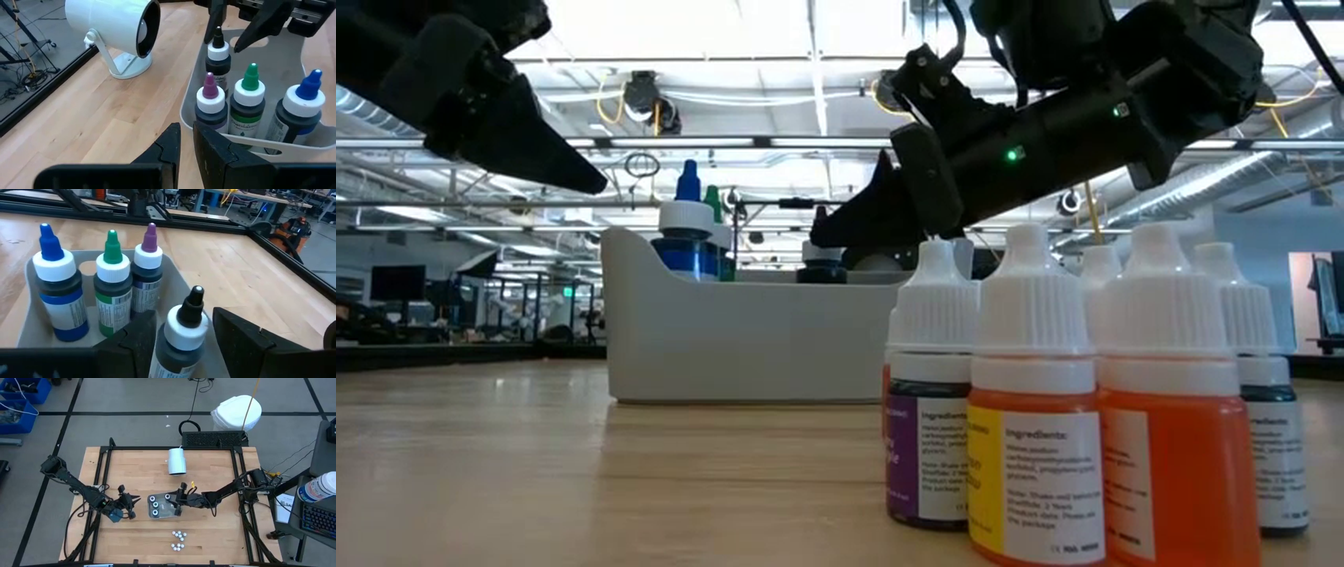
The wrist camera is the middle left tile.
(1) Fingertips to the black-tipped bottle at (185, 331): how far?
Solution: roughly 1.6 centimeters
